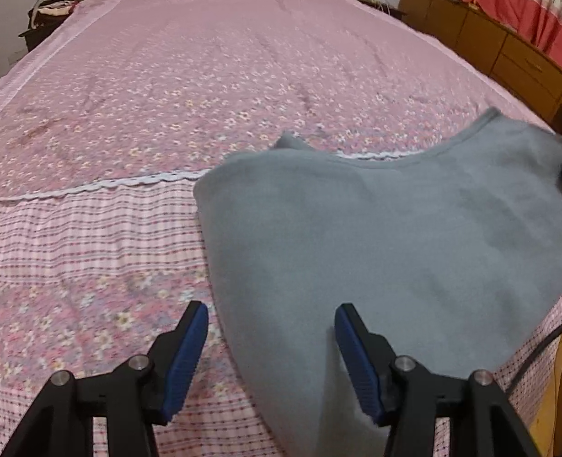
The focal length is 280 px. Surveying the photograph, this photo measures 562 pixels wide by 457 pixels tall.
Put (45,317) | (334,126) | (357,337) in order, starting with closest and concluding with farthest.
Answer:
(357,337) < (45,317) < (334,126)

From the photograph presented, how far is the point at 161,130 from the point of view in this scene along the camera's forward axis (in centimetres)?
24.1

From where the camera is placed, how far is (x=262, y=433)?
11.5 centimetres

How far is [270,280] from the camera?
5.24 inches

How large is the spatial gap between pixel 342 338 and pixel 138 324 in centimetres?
11.4

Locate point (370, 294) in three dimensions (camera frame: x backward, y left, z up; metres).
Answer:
(-0.132, -0.044, -0.033)

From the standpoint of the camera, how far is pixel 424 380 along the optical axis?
0.208 feet

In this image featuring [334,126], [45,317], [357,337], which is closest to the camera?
[357,337]

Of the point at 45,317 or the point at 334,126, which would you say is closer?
the point at 45,317

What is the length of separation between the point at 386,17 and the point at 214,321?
54.04 inches

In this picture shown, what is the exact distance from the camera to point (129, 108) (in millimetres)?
263

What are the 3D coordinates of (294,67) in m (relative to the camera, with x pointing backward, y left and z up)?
(-0.357, -0.020, 0.232)

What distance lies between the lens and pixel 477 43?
122.7 centimetres

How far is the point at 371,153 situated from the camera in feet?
0.831

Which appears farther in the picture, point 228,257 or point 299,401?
point 228,257

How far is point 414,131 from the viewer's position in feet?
0.968

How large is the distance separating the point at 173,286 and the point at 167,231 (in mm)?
41

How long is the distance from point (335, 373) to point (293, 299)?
39 millimetres

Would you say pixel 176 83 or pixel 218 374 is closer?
pixel 218 374

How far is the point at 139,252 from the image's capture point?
16.7cm

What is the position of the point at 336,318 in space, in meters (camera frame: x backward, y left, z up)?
(-0.112, -0.023, -0.037)

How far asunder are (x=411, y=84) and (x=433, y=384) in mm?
474

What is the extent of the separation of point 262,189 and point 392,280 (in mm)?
86
